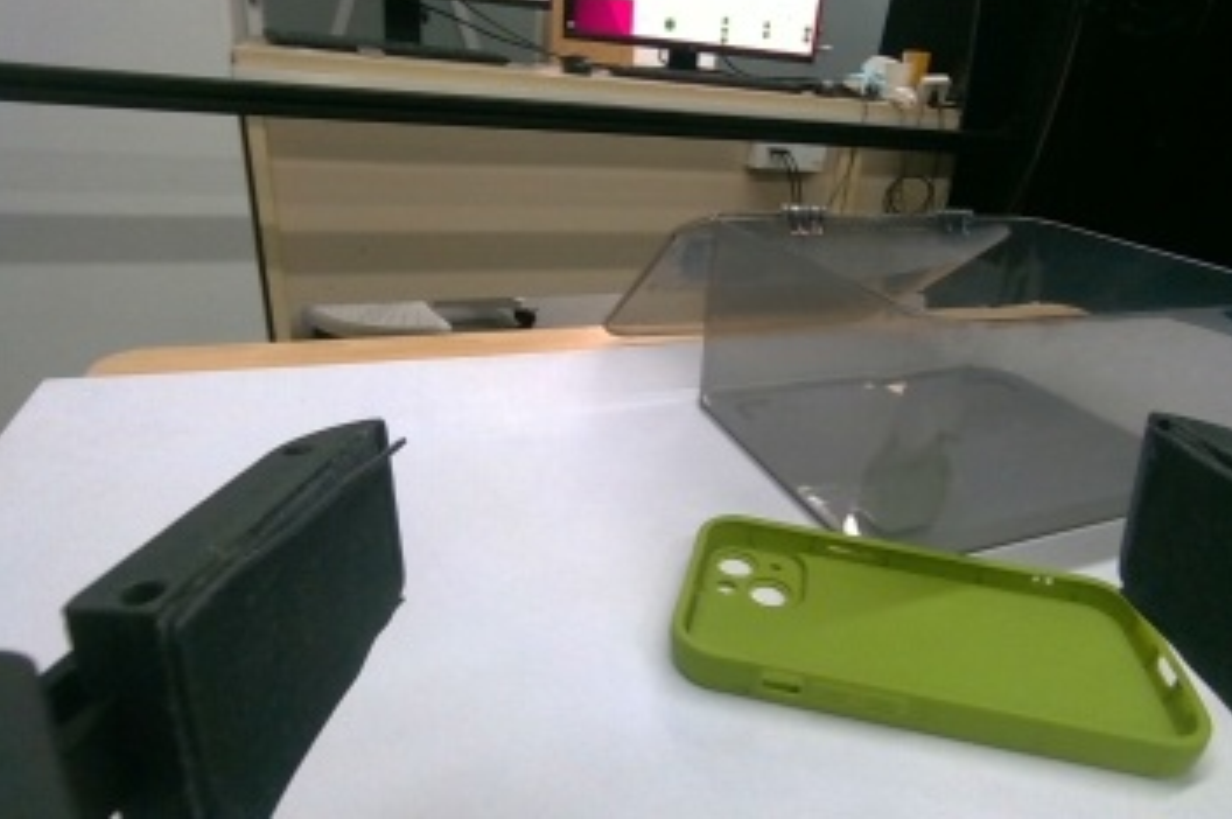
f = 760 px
Looking at this photo, what's the depth of the green phone case? A rough figure will do. Don't use digits. Answer: Twenty-four centimetres
What is the distance between the camera and the box near column 950, row 355? A rough figure will do. Don't use digits. Answer: Twenty-five centimetres
What does the green phone case measure lengthwise? A rough figure will do. Don't use digits. Answer: Fifteen centimetres
